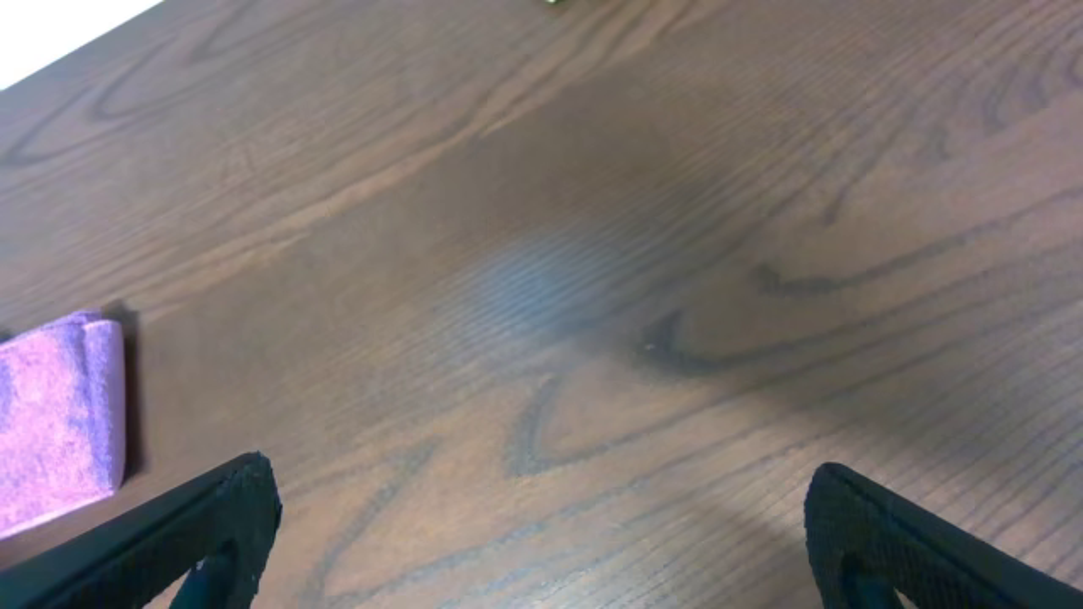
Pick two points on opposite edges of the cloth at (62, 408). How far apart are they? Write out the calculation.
Real span ≈ 12.4 cm
Opposite edges: (62, 318), (62, 513)
Apparent span = 513 − 318 = 195 px
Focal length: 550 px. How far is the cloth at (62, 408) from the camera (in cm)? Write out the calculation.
Distance from the camera = focal length × real span / apparent span = 550 × 12.4 / 195 = 35.0 cm
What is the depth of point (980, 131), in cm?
31.3
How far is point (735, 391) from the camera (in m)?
0.29
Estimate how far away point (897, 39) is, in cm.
34.5
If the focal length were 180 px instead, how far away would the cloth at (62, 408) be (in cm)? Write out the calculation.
Distance from the camera = focal length × real span / apparent span = 180 × 12.4 / 195 = 11.4 cm
